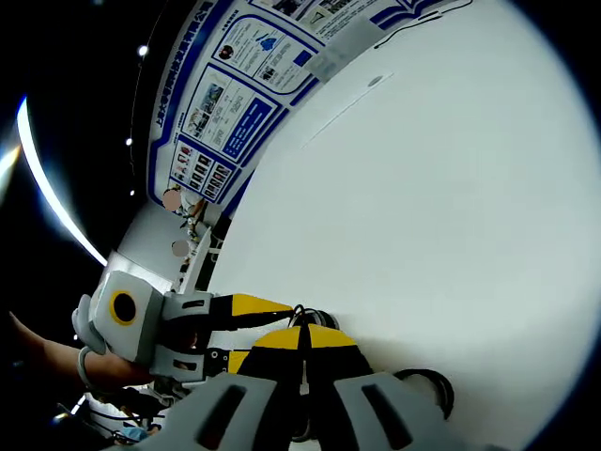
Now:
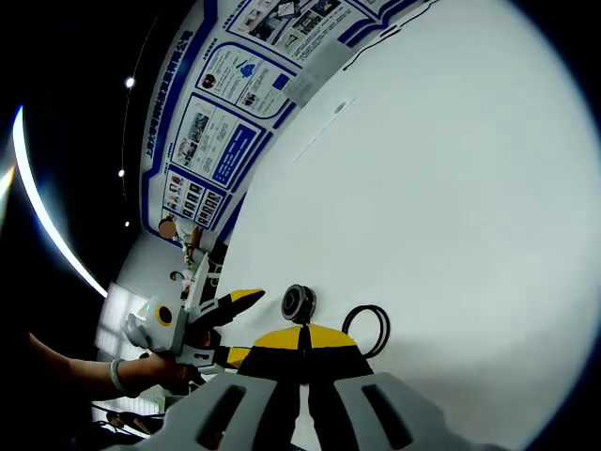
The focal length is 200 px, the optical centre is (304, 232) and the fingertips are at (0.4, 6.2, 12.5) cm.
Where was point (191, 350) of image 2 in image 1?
[167, 354]
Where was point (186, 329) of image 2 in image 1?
[159, 325]
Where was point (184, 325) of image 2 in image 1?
[156, 320]
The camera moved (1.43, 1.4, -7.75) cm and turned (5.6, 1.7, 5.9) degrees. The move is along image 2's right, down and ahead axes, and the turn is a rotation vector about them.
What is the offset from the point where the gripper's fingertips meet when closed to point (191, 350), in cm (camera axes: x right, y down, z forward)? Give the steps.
Match in image 1: (167, 354)
Lens distortion: too large to triangulate
Depth ~ 19.1 cm
Right of the camera ~ -14.4 cm
Down from the camera ~ 15.1 cm
From the fingertips = (right, down, depth) - fingertips = (-14.4, 15.1, 19.1) - (0.4, 6.2, 12.5) = (-14.8, 8.9, 6.6) cm
Would closing now pinch that exact spot? no
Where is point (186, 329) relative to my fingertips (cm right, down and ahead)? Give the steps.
Match in image 1: (159, 325)
Lens distortion: too large to triangulate
Depth ~ 21.8 cm
Right of the camera ~ -16.4 cm
Down from the camera ~ 13.5 cm
From the fingertips = (right, down, depth) - fingertips = (-16.4, 13.5, 21.8) - (0.4, 6.2, 12.5) = (-16.8, 7.3, 9.3) cm
Would closing now pinch that exact spot? no
